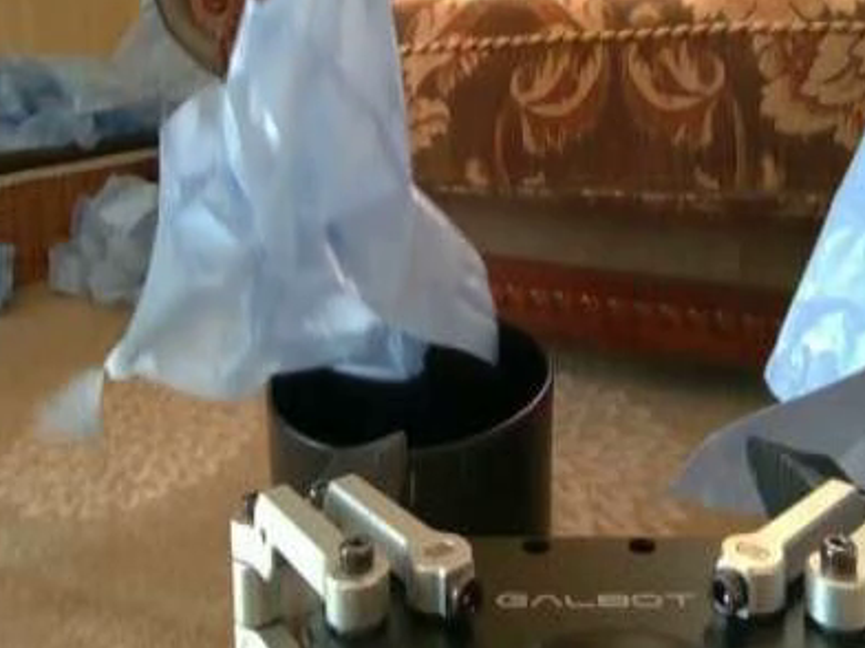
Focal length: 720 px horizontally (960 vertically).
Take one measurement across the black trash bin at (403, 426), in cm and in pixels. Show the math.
Actual size ≈ 19.5 cm
Edges: (269, 424), (549, 430)
Apparent size = √((549 - 269)² + (430 - 424)²) = 280 px
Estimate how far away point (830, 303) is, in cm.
29.3
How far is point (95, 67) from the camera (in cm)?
182.7
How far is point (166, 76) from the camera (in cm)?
184.6
